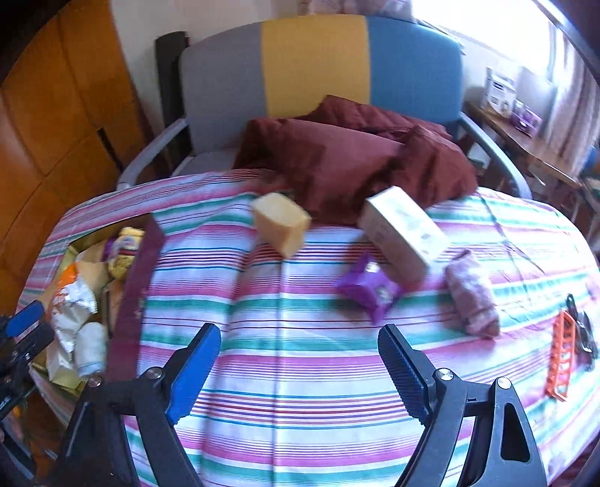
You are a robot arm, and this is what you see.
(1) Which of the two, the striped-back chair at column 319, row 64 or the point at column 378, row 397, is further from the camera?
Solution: the striped-back chair at column 319, row 64
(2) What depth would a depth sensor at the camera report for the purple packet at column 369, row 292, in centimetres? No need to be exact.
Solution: around 22 centimetres
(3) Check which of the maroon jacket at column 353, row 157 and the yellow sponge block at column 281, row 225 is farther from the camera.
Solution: the maroon jacket
